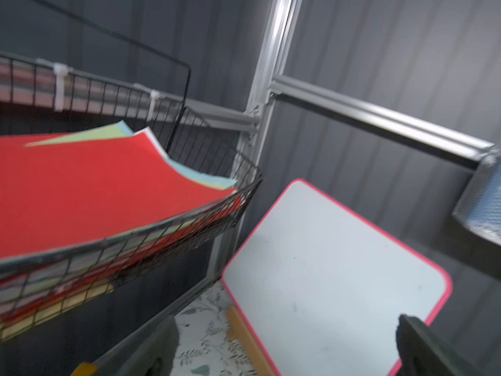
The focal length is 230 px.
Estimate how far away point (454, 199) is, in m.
0.424
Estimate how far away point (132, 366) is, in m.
0.072
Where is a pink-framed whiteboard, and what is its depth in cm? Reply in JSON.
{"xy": [322, 281], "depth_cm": 40.5}
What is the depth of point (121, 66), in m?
0.249
